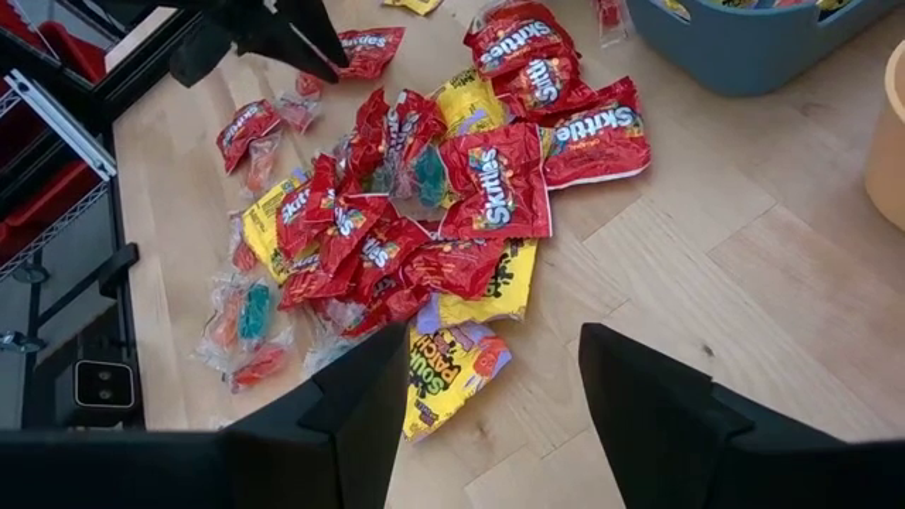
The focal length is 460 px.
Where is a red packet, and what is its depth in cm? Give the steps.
Location: (495, 157)
Opposite edges: (448, 182), (543, 179)
Apparent size = sqrt((543 - 448)^2 + (182 - 179)^2) = 95 px
Real size ≈ 6.3 cm
Distance = focal length * real size / apparent size = 460 * 6.3 / 95 = 30.5 cm
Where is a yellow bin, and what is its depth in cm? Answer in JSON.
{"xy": [878, 156], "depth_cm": 20.3}
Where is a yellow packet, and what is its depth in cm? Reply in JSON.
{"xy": [460, 355], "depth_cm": 27.5}
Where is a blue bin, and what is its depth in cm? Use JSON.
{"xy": [743, 48], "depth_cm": 23.4}
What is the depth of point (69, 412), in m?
0.35
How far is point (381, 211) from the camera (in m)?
0.33
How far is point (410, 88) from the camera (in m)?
0.40
